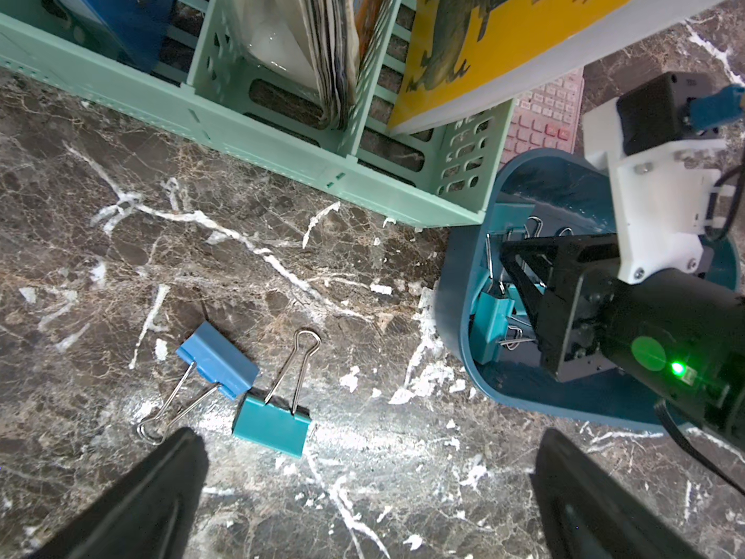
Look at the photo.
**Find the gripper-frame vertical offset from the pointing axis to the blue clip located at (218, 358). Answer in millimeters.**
77 millimeters down

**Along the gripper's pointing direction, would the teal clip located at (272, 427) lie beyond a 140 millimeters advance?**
no

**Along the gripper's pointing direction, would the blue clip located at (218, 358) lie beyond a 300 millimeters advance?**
no

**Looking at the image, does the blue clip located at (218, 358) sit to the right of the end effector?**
no

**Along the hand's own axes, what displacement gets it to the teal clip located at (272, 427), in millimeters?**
66 millimeters left, 130 millimeters down, 106 millimeters forward

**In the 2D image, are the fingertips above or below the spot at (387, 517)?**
above

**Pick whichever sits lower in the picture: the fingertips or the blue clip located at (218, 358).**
the fingertips

